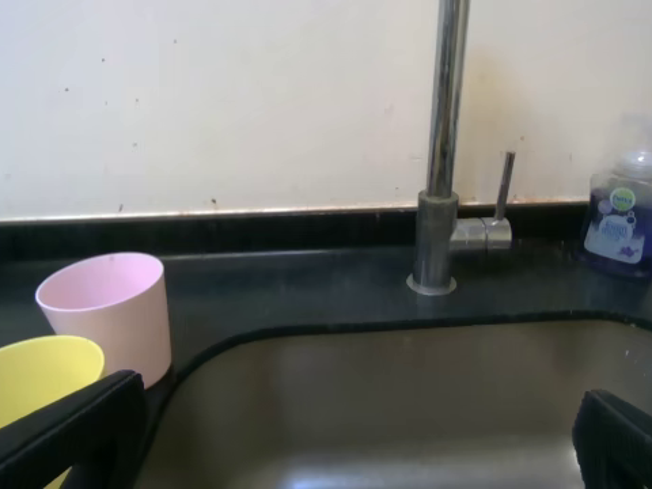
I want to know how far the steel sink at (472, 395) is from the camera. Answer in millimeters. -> Somewhere near 370 mm.
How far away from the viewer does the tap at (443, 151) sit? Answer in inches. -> The camera is 14.7 in from the tap at (443, 151).
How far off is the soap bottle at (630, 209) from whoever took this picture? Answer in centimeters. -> Around 42.3 cm.
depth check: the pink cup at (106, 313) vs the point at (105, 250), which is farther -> That would be the point at (105, 250).
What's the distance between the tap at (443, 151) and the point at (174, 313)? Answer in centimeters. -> That's roughly 27.7 cm.
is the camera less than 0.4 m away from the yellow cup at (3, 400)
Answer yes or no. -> yes
